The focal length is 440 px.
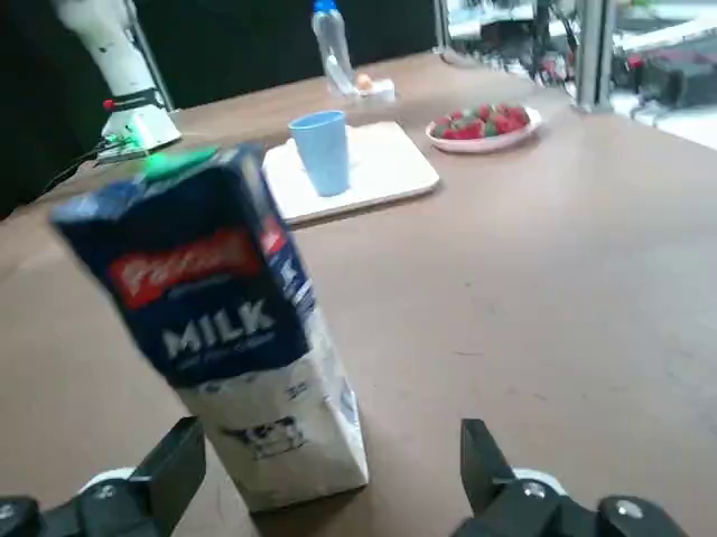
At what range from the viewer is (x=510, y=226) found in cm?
46.6

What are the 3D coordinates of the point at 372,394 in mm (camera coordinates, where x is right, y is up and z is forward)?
(9, -88, 308)

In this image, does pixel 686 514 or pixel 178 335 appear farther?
pixel 686 514

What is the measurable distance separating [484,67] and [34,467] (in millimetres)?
1302

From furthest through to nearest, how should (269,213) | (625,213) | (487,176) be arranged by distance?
1. (487,176)
2. (625,213)
3. (269,213)

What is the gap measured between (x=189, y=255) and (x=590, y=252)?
366 millimetres

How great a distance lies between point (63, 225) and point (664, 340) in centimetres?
35.2

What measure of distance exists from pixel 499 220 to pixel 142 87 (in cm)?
103.8

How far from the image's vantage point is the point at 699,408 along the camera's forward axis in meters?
0.250

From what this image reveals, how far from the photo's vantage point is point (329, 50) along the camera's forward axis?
47.87 inches

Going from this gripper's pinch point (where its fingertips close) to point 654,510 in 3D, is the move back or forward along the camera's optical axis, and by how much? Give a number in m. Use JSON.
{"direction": "back", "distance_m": 0.068}

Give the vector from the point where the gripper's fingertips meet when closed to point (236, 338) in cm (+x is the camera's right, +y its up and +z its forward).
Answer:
(-4.2, 2.7, 2.2)

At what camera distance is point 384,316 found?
38.0 centimetres

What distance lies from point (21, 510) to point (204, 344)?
89mm

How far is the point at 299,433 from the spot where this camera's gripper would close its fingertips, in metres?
0.064

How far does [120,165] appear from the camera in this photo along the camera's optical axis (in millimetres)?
1093

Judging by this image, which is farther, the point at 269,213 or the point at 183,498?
the point at 269,213

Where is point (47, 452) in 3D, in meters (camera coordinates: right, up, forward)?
(-0.234, -0.137, 0.323)

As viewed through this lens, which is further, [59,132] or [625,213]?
[59,132]

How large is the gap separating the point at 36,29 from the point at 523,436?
140.5 centimetres

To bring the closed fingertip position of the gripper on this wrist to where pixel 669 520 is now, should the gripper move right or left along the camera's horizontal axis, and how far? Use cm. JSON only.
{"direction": "right", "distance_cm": 7.1}

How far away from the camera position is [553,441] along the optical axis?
0.824 feet

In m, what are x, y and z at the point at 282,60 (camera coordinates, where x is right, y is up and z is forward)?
(-0.291, 0.793, 1.632)

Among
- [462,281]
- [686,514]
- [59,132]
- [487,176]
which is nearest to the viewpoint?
[686,514]

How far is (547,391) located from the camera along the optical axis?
28.2cm

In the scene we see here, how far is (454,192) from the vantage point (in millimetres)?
562

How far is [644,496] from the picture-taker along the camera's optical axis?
0.713 feet
